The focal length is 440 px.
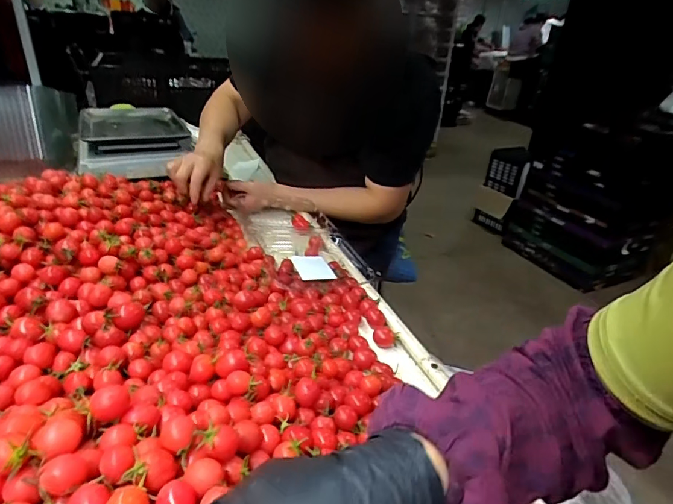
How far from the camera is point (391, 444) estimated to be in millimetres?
249

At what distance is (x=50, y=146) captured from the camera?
108.1 cm

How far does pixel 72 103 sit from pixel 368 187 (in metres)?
0.888

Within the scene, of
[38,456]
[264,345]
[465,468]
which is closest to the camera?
[465,468]

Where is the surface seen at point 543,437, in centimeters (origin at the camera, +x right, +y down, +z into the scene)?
(12.9, 11.6, 27.8)

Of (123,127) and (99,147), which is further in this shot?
(123,127)

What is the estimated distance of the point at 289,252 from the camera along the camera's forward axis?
0.821 metres

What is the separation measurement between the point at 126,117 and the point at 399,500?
52.20 inches

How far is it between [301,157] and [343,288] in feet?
1.403

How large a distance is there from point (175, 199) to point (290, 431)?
0.596 m

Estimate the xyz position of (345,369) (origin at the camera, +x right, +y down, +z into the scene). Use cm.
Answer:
(1.1, 14.3, 53.8)

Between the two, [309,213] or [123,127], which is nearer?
[309,213]

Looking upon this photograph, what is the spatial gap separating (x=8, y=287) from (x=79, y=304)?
0.292 feet

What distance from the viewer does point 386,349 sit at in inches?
24.63

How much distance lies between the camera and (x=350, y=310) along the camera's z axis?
2.270 feet

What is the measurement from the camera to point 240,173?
1403mm

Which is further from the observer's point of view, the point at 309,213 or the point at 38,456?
the point at 309,213

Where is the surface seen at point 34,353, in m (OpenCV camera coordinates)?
(-0.302, 0.101, 0.443)

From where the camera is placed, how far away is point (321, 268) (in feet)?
2.444

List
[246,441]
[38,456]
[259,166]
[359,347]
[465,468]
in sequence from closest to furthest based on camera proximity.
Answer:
[465,468] → [38,456] → [246,441] → [359,347] → [259,166]

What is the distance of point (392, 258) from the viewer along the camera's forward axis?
1.265m

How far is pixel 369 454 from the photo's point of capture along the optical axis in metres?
0.243

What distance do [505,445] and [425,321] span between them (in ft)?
6.309
